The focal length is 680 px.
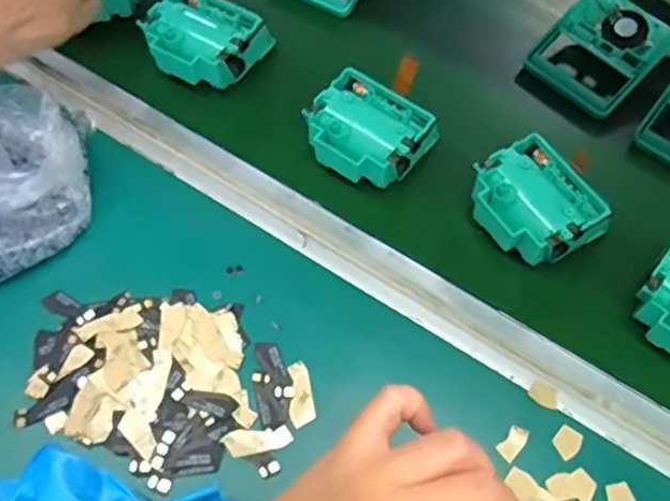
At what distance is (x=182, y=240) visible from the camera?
43.9cm

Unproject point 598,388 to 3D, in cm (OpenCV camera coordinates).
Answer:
(15.6, 8.2, 40.1)

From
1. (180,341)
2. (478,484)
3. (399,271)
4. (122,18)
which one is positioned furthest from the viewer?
(122,18)

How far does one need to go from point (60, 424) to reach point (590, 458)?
298mm

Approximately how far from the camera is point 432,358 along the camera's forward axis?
0.41 m

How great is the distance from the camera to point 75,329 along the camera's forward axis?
15.84 inches

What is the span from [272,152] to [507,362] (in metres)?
0.22

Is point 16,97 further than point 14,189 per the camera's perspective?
Yes

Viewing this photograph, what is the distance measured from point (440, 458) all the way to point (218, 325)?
0.564ft

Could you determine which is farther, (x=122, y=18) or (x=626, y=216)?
(x=122, y=18)

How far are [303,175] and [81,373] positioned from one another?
19.8 centimetres

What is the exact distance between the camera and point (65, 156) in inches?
16.57

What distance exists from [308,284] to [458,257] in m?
0.11

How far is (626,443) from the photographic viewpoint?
0.39 m

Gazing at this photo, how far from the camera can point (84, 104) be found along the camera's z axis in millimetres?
489

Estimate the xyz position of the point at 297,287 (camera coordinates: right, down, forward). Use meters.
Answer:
(-0.023, 0.023, 0.421)

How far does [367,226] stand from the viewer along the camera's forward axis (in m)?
0.47

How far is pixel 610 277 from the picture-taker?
0.45 m

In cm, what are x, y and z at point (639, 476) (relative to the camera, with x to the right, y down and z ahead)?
(17.0, 12.7, 37.9)

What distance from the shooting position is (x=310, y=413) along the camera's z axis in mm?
389

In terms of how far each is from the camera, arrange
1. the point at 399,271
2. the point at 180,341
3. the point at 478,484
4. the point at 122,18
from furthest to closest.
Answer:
the point at 122,18 → the point at 399,271 → the point at 180,341 → the point at 478,484

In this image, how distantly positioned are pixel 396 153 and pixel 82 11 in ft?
0.75

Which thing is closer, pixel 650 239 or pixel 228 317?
pixel 228 317
